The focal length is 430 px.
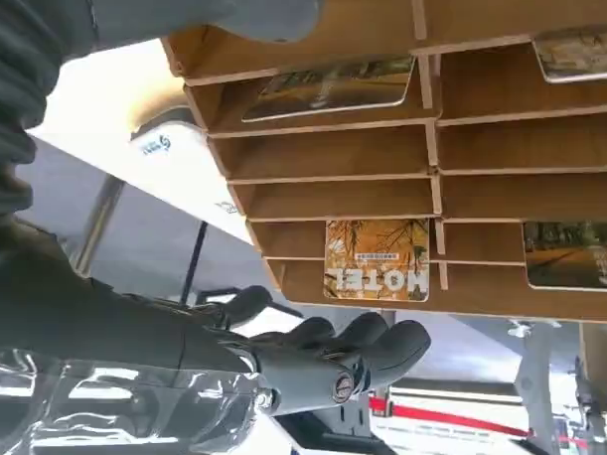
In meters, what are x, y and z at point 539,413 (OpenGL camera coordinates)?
(1.769, -1.394, -3.099)

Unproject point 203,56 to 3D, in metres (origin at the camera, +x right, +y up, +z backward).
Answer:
(-0.044, 0.075, -0.190)

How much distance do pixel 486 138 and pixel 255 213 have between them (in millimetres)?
120

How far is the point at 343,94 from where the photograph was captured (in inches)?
5.71

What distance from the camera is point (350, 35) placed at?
166mm

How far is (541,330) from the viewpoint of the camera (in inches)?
134.16

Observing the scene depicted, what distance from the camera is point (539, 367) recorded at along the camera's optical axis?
10.669 ft

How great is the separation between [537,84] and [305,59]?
0.090m

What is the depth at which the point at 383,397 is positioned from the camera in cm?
195.5

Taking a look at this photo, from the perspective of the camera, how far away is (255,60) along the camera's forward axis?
17.7 cm

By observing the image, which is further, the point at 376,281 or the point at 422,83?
the point at 376,281

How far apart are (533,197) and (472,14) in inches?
3.39

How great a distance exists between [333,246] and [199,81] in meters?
0.106

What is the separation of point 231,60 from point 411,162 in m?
0.089

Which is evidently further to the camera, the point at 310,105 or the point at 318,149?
the point at 318,149

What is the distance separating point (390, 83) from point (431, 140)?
4.1cm

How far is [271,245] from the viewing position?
25.3 centimetres

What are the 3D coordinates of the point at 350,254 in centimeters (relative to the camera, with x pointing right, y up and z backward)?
(2.5, -1.5, -22.9)

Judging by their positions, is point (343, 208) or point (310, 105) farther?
point (343, 208)

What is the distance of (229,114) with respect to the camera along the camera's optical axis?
20.3 cm

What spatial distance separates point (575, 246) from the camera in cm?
17.0
